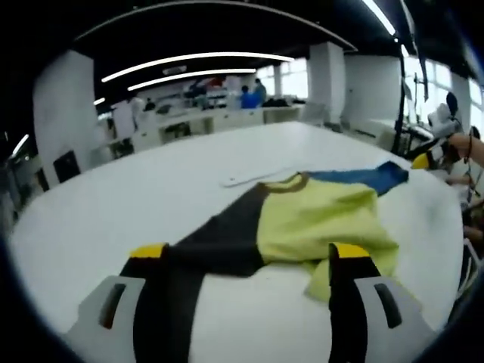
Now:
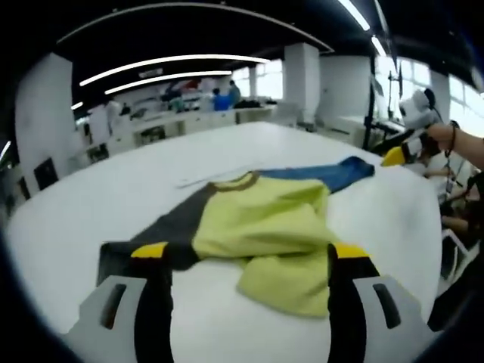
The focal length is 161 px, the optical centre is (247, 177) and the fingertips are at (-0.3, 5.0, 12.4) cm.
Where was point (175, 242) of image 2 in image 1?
[235, 245]
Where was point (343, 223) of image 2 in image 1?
[394, 227]
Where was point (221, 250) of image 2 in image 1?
[286, 254]
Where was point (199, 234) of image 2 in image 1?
[260, 237]
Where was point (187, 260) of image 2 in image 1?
[251, 265]
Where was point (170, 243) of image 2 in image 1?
[228, 245]
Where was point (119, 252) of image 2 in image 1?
[174, 256]
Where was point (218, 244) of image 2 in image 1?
[281, 248]
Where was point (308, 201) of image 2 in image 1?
[360, 205]
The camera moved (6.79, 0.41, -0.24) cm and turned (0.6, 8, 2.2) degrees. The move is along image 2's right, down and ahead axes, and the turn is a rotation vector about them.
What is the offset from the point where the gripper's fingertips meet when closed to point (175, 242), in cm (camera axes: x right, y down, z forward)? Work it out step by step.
Match in image 1: (235, 245)
Lens distortion: too large to triangulate
Estimated depth ≈ 21.6 cm
Right of the camera ≈ -11.1 cm
Down from the camera ≈ 10.0 cm
From the fingertips = (right, down, depth) - fingertips = (-11.1, 10.0, 21.6) - (-0.3, 5.0, 12.4) = (-10.8, 5.0, 9.2) cm
Is that point where the fingertips would close? no
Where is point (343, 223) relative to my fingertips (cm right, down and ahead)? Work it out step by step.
Match in image 1: (394, 227)
Lens distortion: too large to triangulate
Estimated depth ≈ 24.4 cm
Right of the camera ≈ 17.2 cm
Down from the camera ≈ 8.3 cm
From the fingertips = (right, down, depth) - fingertips = (17.2, 8.3, 24.4) - (-0.3, 5.0, 12.4) = (17.5, 3.3, 12.0) cm
Is that point where the fingertips would close? no
